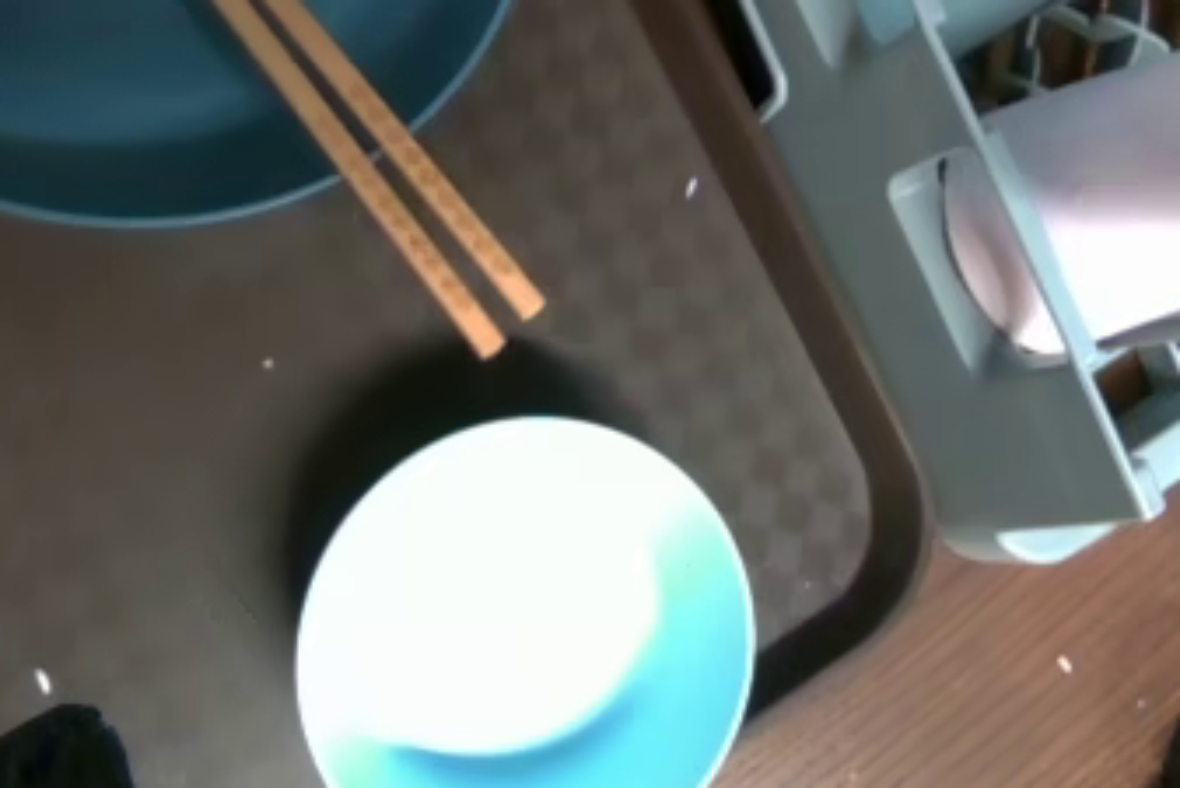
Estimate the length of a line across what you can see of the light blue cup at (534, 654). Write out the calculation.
True size ≈ 12.1 cm
Edge pixels: (299, 654), (754, 654)
Apparent size = 754 - 299 = 455 px
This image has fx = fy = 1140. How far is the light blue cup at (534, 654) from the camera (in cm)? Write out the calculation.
Depth = focal length · true size / apparent size = 1140 · 12.1 / 455 = 30.3 cm
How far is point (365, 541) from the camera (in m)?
0.295
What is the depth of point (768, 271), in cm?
37.2
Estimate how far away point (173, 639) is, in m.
0.310
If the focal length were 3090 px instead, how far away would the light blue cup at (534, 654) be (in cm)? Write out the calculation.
Depth = focal length · true size / apparent size = 3090 · 12.1 / 455 = 82.2 cm
